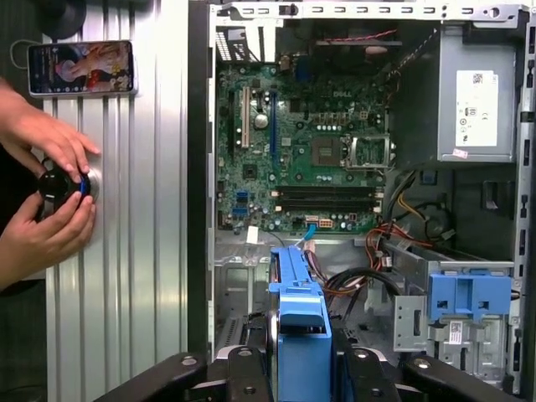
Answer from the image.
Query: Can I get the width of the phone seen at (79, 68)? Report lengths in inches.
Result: 3.0
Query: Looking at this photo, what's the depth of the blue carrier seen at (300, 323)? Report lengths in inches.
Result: 5.4
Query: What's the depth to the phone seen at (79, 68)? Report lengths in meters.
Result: 0.493
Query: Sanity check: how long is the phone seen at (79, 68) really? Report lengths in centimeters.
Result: 16.4
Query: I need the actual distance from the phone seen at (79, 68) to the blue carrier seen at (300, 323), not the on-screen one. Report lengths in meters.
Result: 0.529
